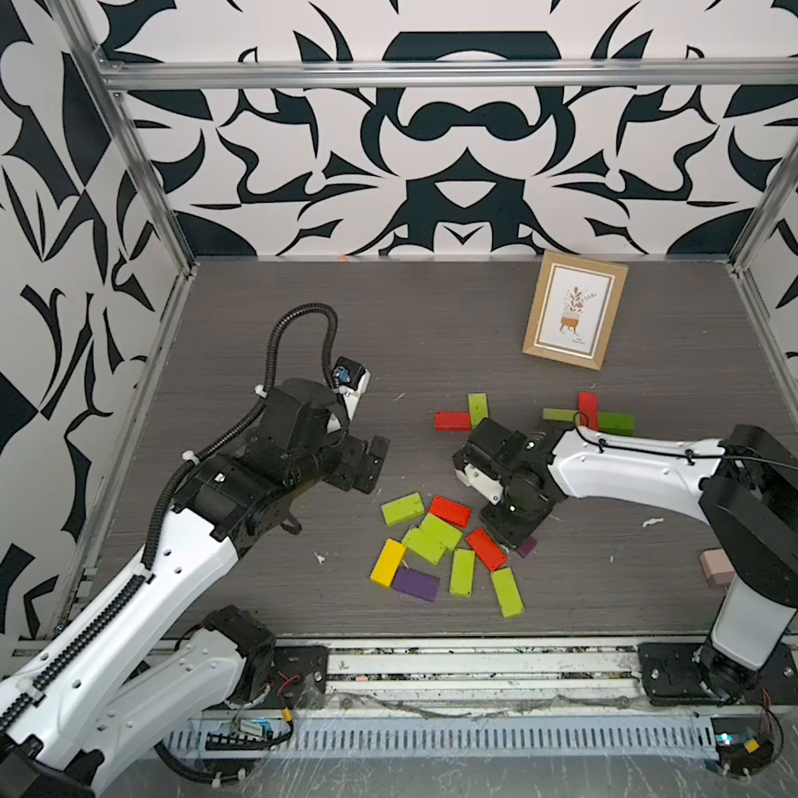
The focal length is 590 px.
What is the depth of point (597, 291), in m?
1.015
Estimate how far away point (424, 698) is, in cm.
74.7
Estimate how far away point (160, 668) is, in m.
0.573
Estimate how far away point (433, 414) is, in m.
0.962
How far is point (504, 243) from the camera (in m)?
1.244
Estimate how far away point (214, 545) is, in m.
0.487
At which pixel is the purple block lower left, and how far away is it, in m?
(414, 583), 0.830 m
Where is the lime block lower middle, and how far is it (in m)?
(463, 561), 0.844 m
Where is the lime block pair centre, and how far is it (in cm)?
(431, 539), 86.0 cm
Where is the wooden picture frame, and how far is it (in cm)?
(574, 308), 103.5 cm
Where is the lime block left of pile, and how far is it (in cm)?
(405, 508), 89.1 cm
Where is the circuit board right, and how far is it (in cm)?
(746, 744), 71.8 cm
